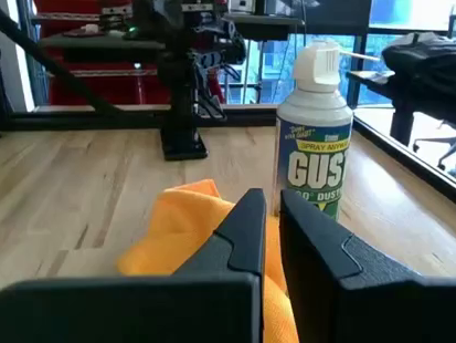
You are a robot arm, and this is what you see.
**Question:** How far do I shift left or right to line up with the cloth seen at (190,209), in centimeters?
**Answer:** left by 6.3 cm

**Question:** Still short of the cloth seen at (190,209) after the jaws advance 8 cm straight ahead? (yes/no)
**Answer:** yes

